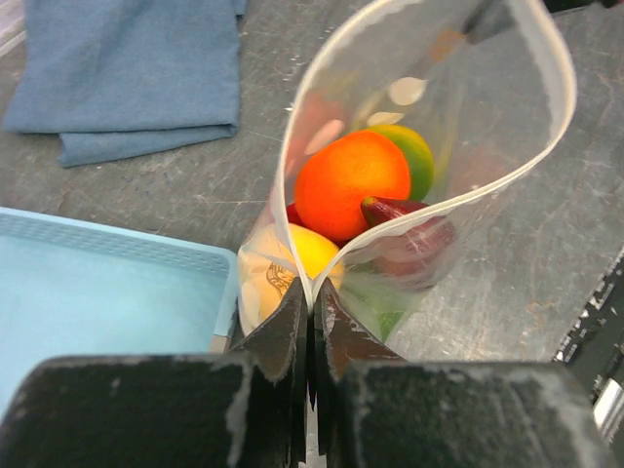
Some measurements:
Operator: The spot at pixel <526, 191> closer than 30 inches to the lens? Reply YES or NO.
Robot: YES
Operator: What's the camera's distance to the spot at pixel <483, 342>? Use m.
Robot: ~0.354 meters
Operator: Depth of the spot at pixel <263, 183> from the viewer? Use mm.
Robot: ~408 millimeters
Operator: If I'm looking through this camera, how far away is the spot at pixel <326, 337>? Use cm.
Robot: ~8.6 centimeters
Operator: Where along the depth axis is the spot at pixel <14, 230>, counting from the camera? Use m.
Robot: ~0.356 meters
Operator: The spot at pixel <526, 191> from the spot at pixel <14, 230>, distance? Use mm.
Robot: ~513 millimeters
